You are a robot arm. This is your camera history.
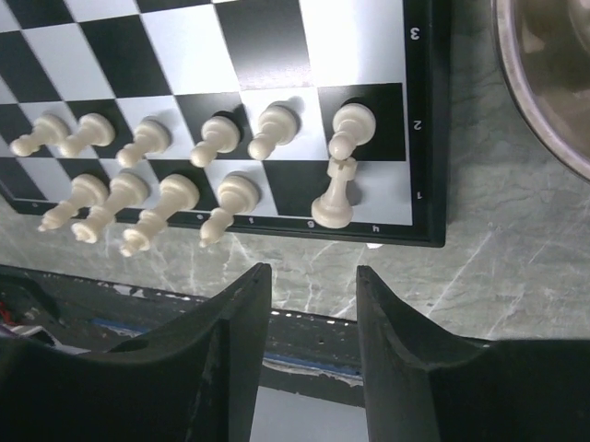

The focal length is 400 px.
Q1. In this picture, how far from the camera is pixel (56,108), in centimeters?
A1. 20.1

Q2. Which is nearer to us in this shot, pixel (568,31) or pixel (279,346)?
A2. pixel (568,31)

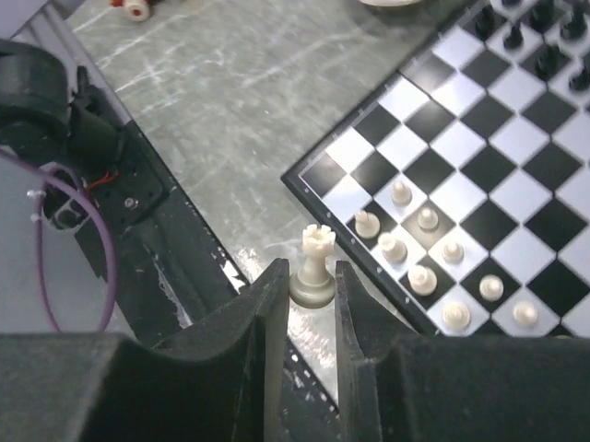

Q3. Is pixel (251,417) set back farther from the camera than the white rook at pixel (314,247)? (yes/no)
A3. no

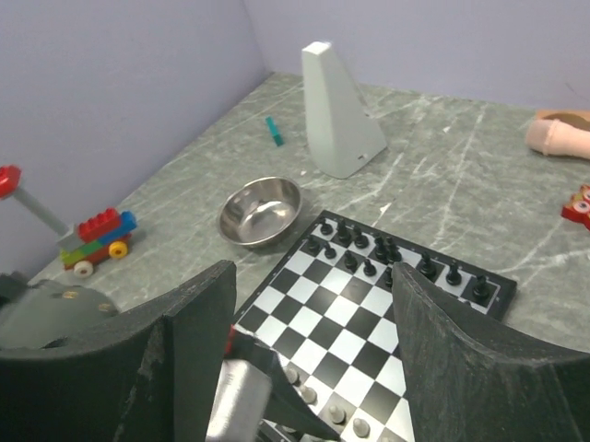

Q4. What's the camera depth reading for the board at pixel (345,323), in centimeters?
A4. 46.2

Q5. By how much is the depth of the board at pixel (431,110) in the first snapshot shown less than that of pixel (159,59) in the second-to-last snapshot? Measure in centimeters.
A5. 35.2

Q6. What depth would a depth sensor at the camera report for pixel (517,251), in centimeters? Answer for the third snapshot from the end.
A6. 18.2

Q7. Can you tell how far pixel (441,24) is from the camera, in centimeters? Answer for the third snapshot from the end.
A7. 11.9

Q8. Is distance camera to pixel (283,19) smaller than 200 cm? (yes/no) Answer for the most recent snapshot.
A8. yes

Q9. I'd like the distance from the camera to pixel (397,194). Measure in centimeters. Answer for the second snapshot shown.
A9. 31.2

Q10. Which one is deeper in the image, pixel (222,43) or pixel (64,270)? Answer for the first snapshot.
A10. pixel (64,270)

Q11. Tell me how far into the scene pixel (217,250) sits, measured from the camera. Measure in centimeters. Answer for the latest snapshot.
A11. 64.1

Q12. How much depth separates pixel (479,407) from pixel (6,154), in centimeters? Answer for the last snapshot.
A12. 64.8

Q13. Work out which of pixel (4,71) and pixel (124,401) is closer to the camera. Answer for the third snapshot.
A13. pixel (124,401)

